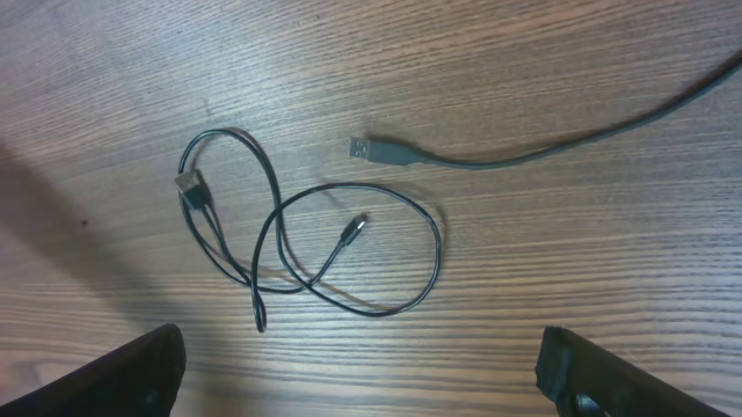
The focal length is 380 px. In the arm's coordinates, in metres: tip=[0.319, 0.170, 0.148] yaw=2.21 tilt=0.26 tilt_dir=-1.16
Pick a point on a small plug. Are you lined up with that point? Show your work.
Small plug: pixel (351, 232)
Spot straight below the gripper: (431, 174)
Offset right in the image ≈ -0.052 m
Offset up in the image ≈ -0.043 m
Image right, in the arm's axes = (cos(yaw), sin(yaw)) = (cos(2.21), sin(2.21)) = (-0.597, 0.803)
Image up, in the arm's axes = (-sin(yaw), cos(yaw)) = (-0.803, -0.597)
Move = offset right · image right + offset up · image up = -0.052 · (-0.597, 0.803) + (-0.043) · (-0.803, -0.597) = (0.066, -0.016) m
Goal = tip + move = (0.319, 0.170) + (0.066, -0.016) = (0.385, 0.154) m
Length of the move = √(0.066² + (-0.016)²) = 0.068 m
Lined up (within 0.02 m)? 0.068 ≥ 0.02, so no
